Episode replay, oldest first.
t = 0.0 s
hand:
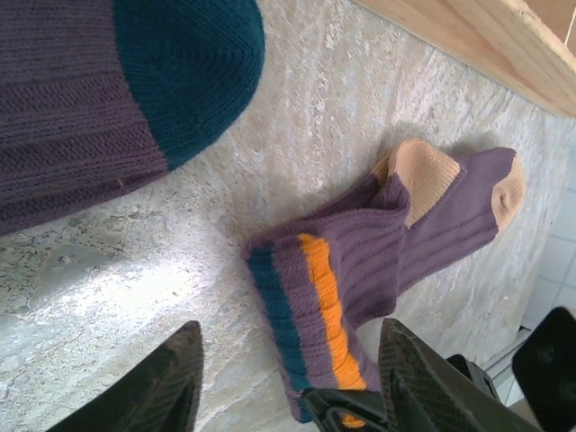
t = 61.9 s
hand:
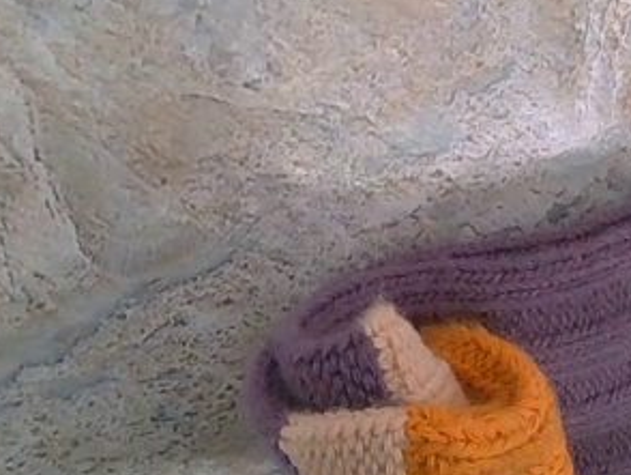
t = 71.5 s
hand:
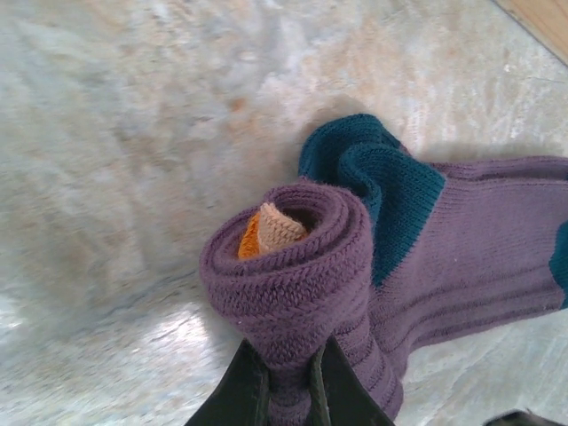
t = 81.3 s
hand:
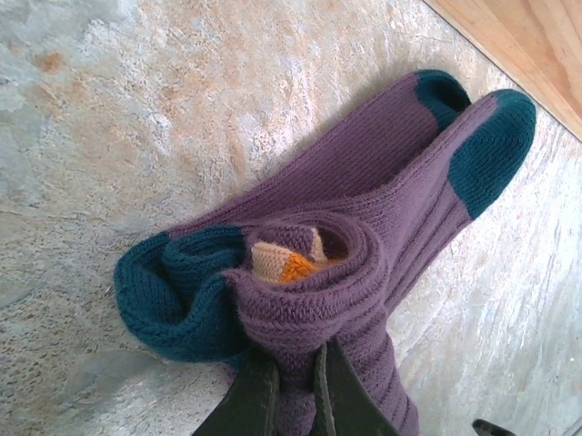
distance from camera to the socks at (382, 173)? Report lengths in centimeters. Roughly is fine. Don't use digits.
Thirteen centimetres.
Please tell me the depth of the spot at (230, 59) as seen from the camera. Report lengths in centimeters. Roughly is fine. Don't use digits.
Ten centimetres.
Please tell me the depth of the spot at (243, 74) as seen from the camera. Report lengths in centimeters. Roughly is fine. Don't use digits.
Eleven centimetres.
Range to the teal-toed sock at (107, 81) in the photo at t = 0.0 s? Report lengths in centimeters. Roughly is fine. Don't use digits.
Nine centimetres.
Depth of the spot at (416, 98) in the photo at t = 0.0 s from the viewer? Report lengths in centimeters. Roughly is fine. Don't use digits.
Nineteen centimetres.
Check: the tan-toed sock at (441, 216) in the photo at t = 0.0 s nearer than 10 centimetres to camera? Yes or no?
No.
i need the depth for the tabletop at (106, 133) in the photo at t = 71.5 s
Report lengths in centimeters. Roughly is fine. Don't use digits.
Nine centimetres.
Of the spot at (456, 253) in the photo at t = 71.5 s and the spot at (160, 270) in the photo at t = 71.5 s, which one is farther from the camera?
The spot at (456, 253) in the photo at t = 71.5 s.
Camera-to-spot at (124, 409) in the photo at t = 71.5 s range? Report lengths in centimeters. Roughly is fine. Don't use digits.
Eleven centimetres.
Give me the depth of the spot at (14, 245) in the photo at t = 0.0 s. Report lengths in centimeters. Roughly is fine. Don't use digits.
Nine centimetres.
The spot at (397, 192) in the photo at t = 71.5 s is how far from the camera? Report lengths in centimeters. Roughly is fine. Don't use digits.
Eleven centimetres.
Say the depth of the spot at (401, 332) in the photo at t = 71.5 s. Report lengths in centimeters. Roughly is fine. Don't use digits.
Fourteen centimetres.
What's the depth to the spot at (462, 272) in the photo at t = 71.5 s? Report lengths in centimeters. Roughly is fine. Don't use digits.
Sixteen centimetres.
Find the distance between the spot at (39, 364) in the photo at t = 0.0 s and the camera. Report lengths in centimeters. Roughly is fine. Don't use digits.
Eleven centimetres.
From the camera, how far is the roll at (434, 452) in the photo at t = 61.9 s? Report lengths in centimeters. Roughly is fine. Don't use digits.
Eight centimetres.
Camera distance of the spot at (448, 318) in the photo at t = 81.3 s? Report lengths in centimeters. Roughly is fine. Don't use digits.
Twenty centimetres.
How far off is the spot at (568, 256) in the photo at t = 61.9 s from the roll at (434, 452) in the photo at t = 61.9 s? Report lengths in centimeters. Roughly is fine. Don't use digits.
Four centimetres.
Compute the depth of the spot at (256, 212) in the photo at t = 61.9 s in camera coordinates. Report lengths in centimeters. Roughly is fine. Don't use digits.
Ten centimetres.
